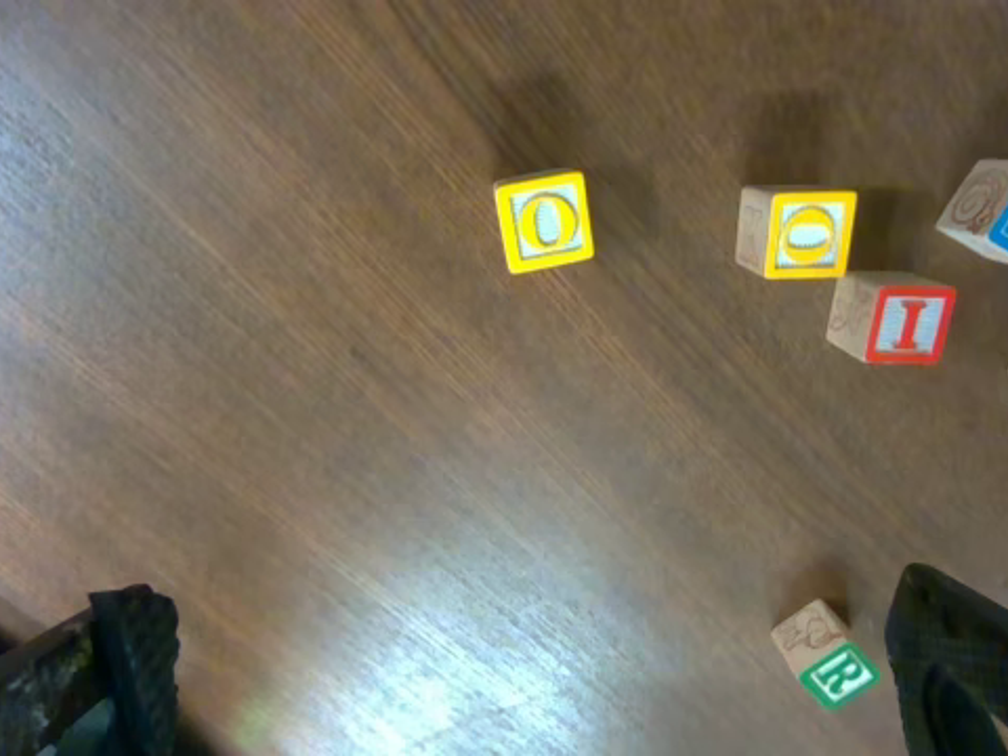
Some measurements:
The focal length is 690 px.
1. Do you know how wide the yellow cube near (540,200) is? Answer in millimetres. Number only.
31
